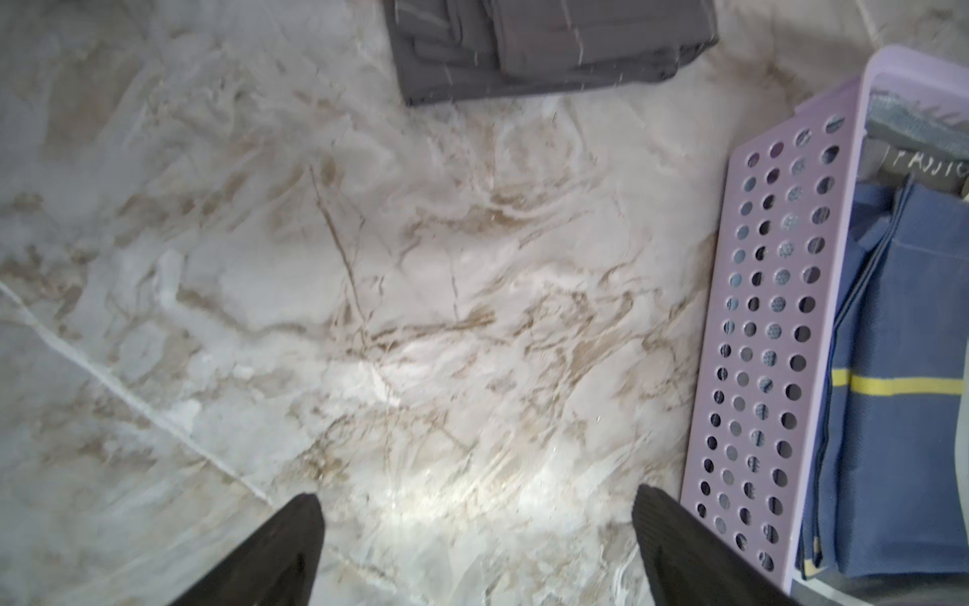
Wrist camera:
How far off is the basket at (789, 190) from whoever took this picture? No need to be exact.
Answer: Close to 197 millimeters.
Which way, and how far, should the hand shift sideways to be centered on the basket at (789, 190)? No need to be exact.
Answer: Just about 180 millimeters right.
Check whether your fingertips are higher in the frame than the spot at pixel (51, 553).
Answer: Yes.
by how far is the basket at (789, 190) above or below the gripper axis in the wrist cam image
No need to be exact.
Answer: Estimate: 58 millimeters up.
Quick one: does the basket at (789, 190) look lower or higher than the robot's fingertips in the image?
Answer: The basket at (789, 190) is higher in the image.
